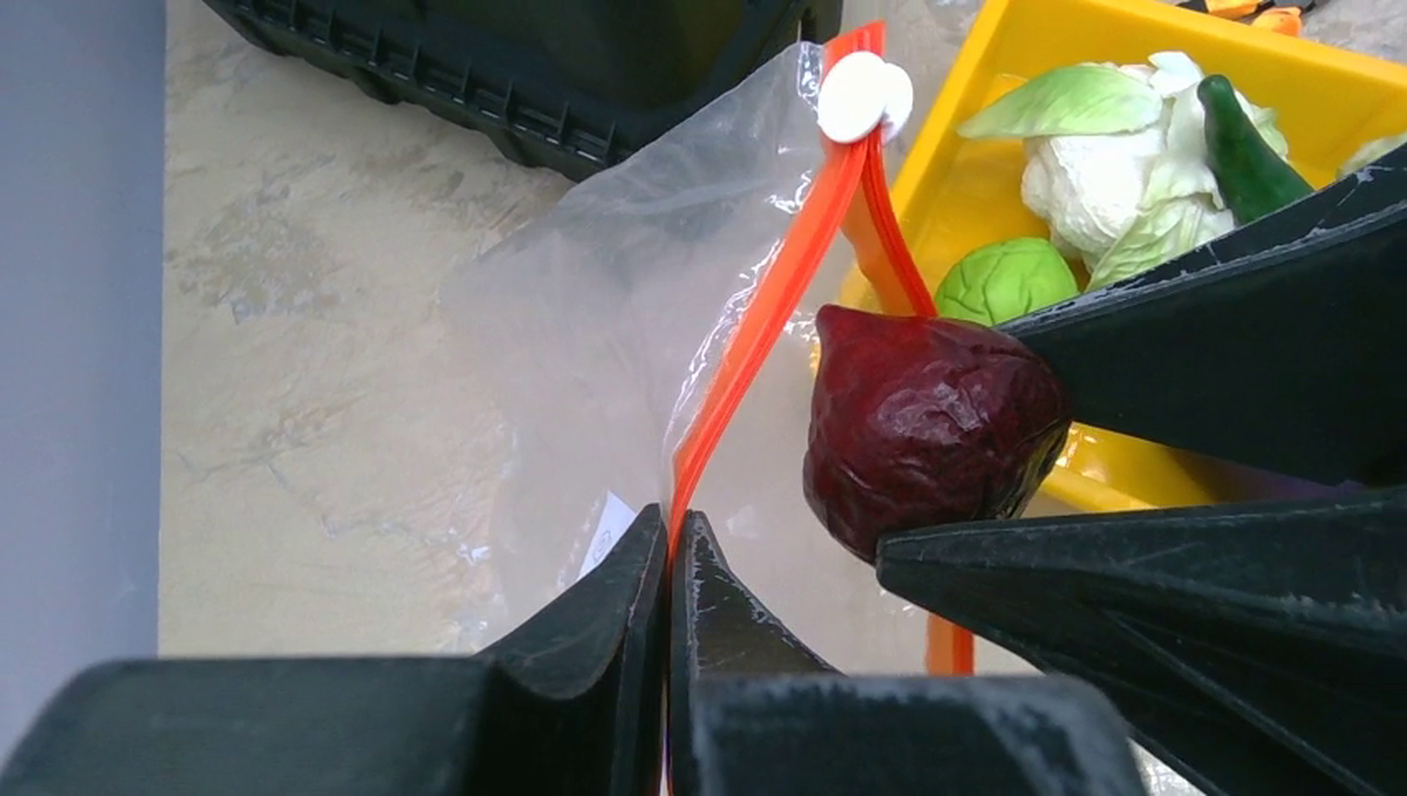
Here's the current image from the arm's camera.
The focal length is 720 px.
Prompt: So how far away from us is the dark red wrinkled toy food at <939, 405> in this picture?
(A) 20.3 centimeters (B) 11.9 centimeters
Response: B

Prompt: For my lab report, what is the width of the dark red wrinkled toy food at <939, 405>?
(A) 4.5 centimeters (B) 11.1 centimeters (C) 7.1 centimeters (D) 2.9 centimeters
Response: A

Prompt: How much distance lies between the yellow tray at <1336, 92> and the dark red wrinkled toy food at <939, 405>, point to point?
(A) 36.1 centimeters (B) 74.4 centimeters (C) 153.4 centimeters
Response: A

